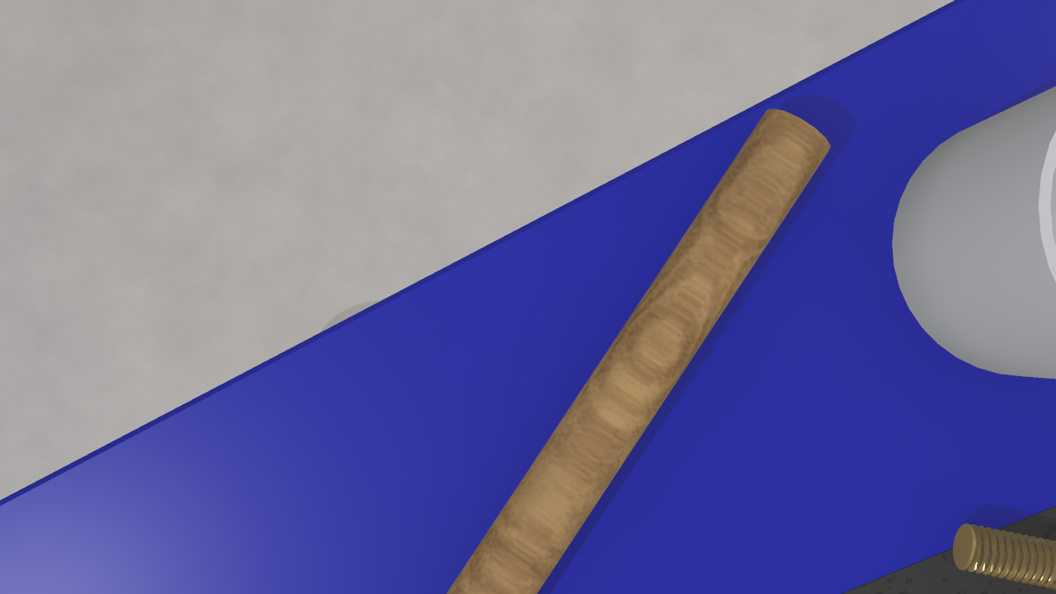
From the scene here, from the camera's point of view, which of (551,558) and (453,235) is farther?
(453,235)

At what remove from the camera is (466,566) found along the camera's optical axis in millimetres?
349

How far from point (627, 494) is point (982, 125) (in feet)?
0.548

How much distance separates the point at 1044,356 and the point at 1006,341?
14mm

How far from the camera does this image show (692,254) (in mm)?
345

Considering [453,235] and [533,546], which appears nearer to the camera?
[533,546]

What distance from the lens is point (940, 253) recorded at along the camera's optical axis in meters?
0.327

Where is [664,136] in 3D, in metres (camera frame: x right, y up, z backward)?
(0.130, 0.153, -1.008)

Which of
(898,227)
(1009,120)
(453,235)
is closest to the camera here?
(1009,120)

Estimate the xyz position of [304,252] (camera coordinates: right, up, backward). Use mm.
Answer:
(-212, 42, -1003)

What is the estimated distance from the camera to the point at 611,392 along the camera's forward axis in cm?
34.2

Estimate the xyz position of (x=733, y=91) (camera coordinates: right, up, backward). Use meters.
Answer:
(0.196, 0.196, -1.010)

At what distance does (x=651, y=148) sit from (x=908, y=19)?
27.7cm

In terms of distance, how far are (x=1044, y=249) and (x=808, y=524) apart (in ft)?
0.459

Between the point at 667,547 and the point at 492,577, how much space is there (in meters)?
0.065

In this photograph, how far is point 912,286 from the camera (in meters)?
0.356

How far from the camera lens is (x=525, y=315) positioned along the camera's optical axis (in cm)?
36.8

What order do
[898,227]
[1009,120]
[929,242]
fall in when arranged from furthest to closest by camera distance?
[898,227]
[929,242]
[1009,120]

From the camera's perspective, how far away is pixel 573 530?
34.5 centimetres

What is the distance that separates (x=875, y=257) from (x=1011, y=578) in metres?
0.115

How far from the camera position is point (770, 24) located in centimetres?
101.2

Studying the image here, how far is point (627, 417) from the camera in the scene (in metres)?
0.341
